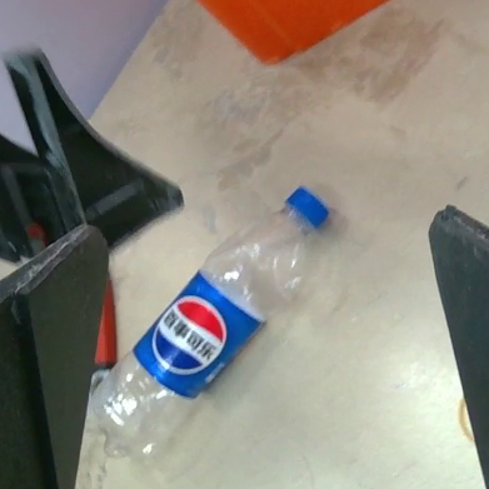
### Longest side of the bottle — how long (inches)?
about 10.3 inches

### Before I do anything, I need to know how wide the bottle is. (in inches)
about 2.4 inches

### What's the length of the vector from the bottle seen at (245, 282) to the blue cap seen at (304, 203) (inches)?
about 3.0 inches

